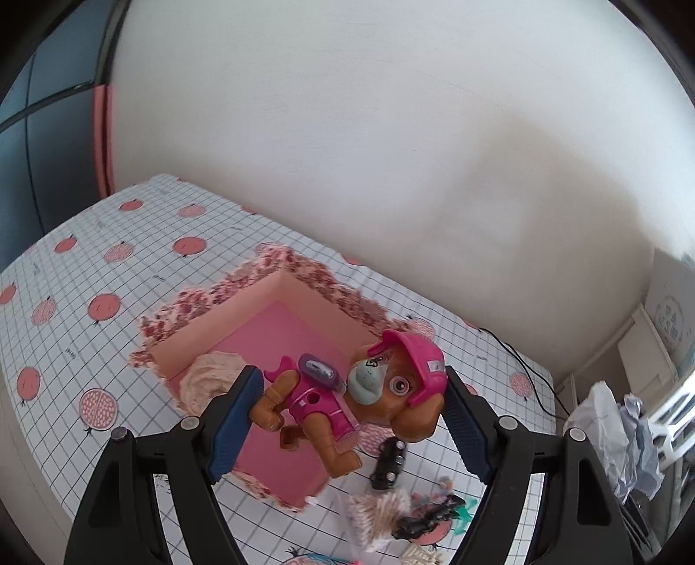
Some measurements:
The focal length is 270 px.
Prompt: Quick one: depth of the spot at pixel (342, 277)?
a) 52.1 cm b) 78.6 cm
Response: a)

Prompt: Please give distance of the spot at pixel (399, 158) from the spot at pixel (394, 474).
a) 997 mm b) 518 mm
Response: b)

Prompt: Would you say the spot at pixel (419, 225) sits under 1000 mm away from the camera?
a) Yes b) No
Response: a)

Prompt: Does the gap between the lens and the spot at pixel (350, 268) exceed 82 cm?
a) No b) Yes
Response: a)

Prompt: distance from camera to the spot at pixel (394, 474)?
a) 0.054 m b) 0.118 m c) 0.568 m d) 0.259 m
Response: d)

